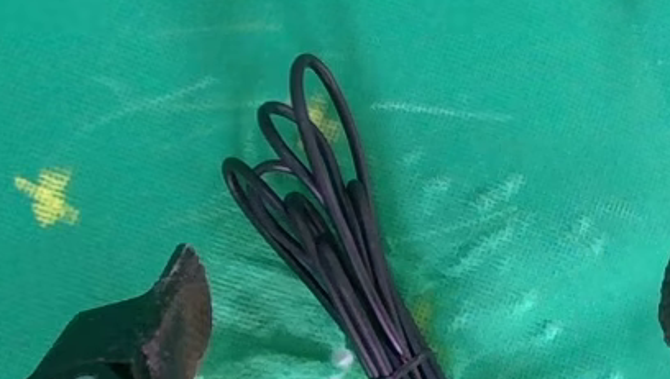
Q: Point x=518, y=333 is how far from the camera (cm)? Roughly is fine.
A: 18 cm
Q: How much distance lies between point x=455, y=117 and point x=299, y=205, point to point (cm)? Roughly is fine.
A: 5 cm
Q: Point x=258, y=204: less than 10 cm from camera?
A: nope
